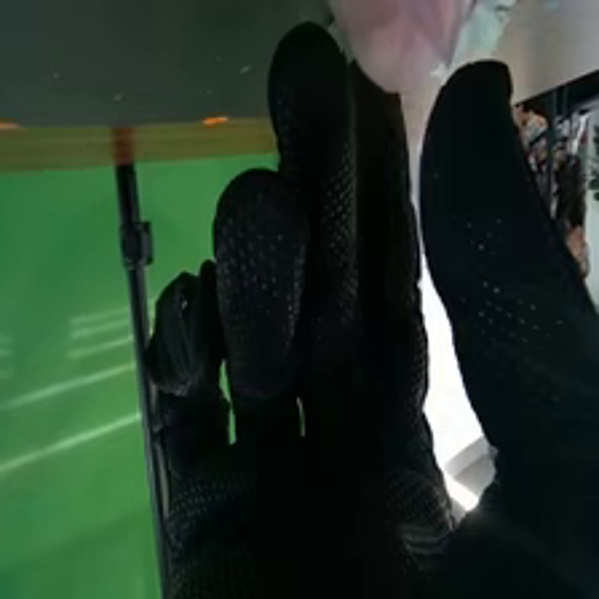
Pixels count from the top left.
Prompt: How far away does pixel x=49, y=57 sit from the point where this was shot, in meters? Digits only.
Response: 0.161

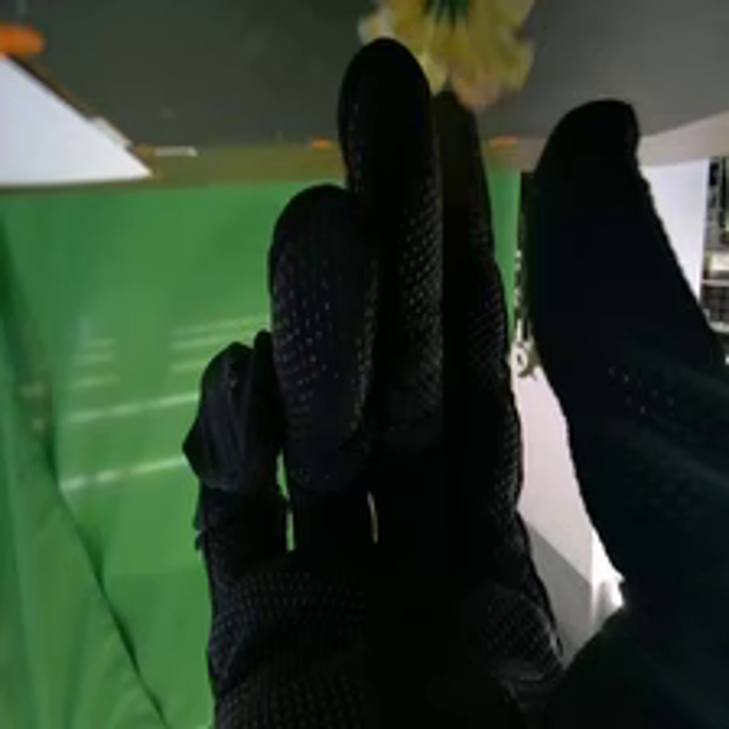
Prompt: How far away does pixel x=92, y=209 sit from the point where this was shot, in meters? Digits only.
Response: 1.049

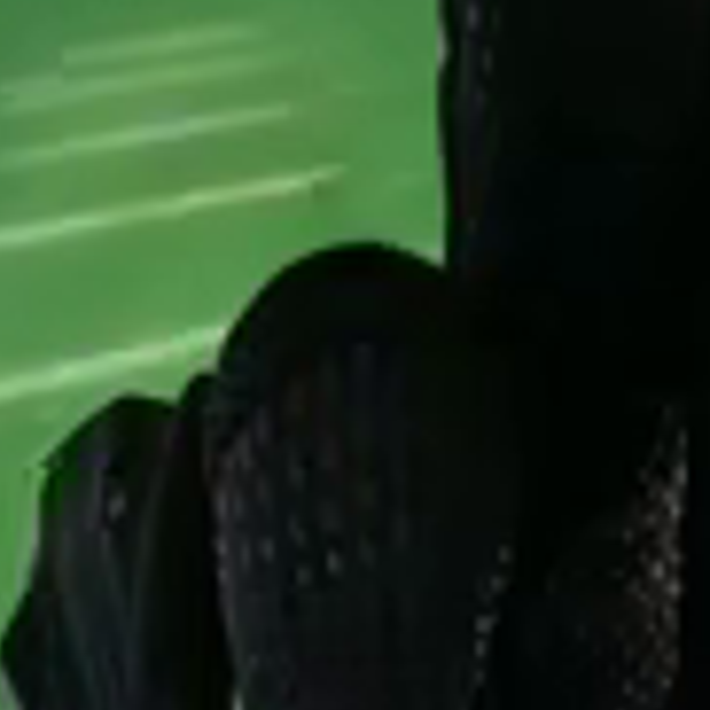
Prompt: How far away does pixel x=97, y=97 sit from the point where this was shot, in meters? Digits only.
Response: 1.187

